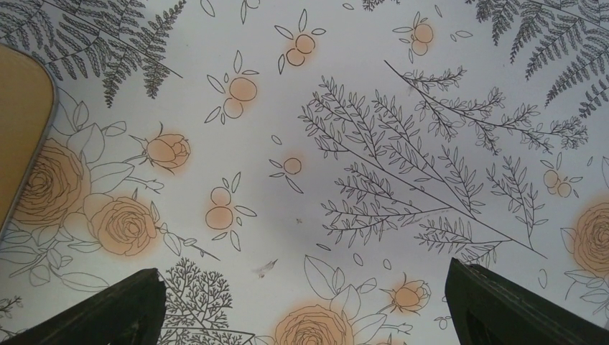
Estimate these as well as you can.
* **sensor-to-spot at column 467, row 107 distance:** 16.0 cm.
* **the spot at column 416, row 37 distance from viewpoint:** 15.5 cm.
* **camera-to-spot at column 408, row 29 distance:** 15.5 cm.
* **the spot at column 537, row 67 depth estimate:** 16.4 cm.
* **distance between the spot at column 206, row 197 and the spot at column 416, row 37:** 13.1 cm.
* **depth at the spot at column 262, row 226:** 14.8 cm.
* **depth of the spot at column 220, row 86:** 14.4 cm.
* **camera-to-spot at column 206, row 197 distance:** 14.5 cm.
